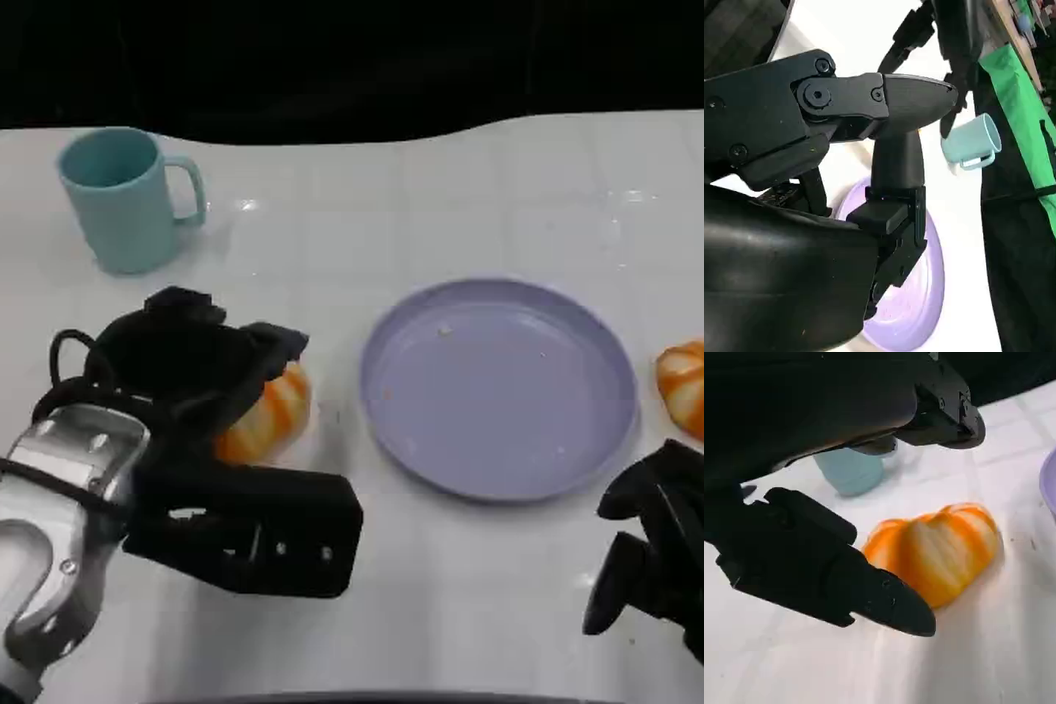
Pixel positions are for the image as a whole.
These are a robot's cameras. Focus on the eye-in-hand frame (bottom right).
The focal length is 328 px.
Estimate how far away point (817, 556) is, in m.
0.091
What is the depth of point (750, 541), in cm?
7.9
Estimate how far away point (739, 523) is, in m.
0.078
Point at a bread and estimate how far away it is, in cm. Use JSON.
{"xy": [934, 550], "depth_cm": 20.8}
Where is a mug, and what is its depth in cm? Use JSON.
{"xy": [852, 472], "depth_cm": 38.0}
